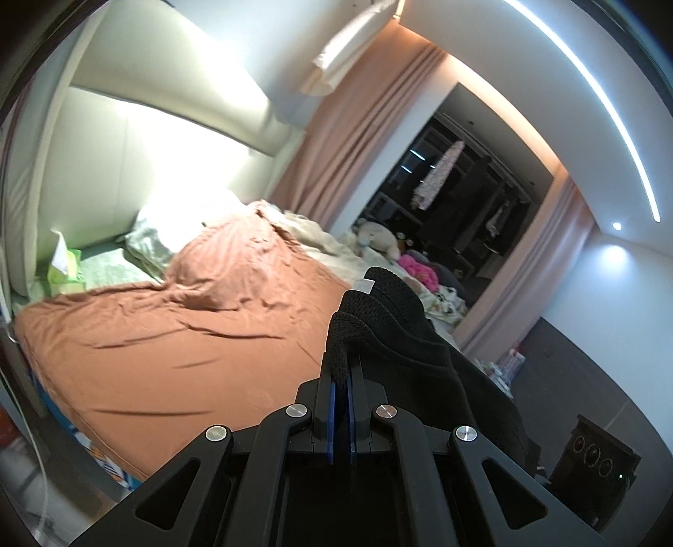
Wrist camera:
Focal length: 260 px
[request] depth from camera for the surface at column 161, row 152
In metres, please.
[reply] 0.499 m
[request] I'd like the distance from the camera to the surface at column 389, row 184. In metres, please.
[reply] 2.384 m
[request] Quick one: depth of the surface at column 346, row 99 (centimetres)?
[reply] 134.4 cm
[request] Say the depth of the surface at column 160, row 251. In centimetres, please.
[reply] 54.2 cm
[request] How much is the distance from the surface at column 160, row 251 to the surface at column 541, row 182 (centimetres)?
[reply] 280.0 cm
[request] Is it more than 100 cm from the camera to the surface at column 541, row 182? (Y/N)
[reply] Y
